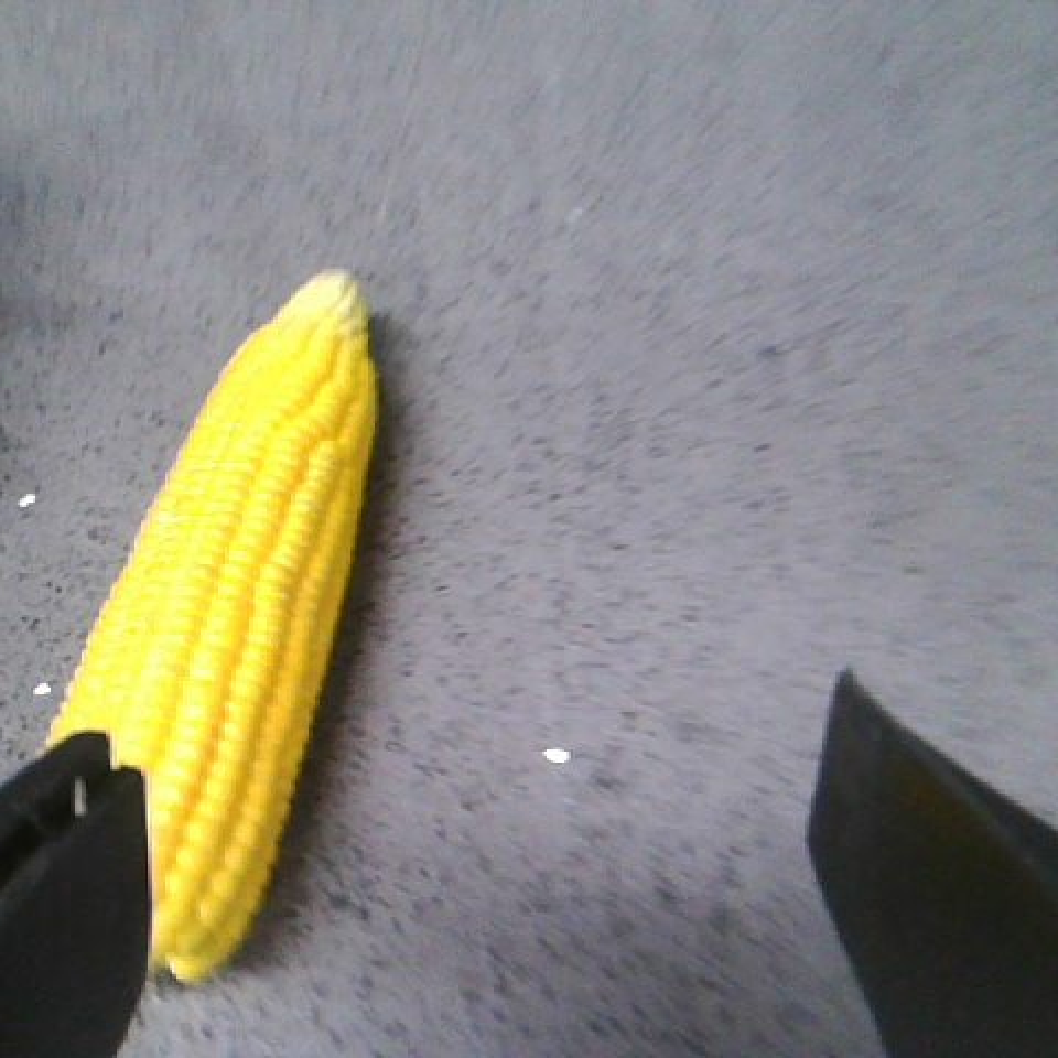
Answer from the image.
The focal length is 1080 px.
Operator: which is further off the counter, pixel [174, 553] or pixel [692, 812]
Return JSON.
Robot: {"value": "pixel [174, 553]"}
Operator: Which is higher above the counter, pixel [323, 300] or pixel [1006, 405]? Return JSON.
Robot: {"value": "pixel [323, 300]"}
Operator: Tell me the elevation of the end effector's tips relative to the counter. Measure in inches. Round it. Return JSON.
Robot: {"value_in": 5}
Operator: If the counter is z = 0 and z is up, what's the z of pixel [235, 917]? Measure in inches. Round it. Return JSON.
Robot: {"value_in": 1}
